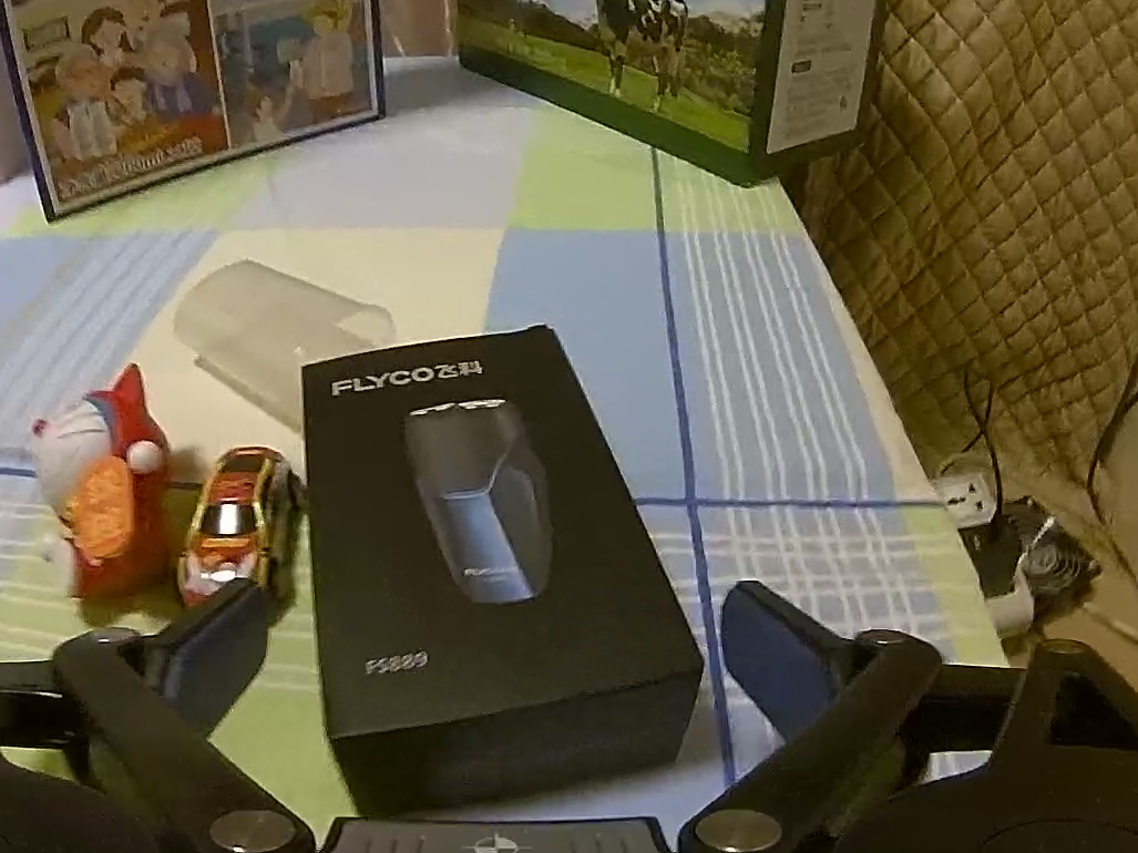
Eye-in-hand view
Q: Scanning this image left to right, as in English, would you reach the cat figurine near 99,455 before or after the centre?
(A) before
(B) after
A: A
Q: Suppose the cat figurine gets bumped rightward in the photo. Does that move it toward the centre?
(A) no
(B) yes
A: B
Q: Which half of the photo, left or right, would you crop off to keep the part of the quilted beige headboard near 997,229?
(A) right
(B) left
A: B
